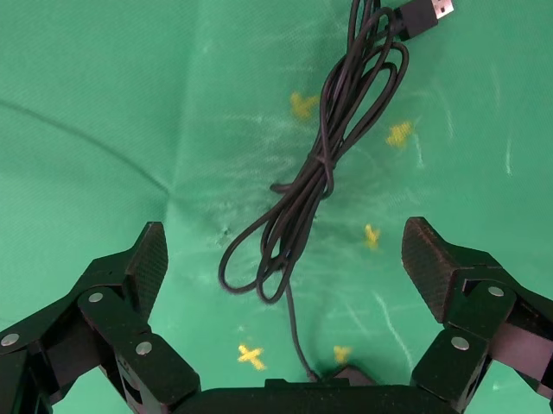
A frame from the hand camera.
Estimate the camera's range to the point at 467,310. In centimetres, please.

9.4 centimetres

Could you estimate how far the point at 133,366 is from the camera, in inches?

3.0 inches

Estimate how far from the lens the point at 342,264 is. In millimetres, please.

217 millimetres

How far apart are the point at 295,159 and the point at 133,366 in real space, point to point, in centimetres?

13.7 centimetres

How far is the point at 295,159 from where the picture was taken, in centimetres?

19.3 centimetres

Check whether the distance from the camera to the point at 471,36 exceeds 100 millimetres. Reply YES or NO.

YES

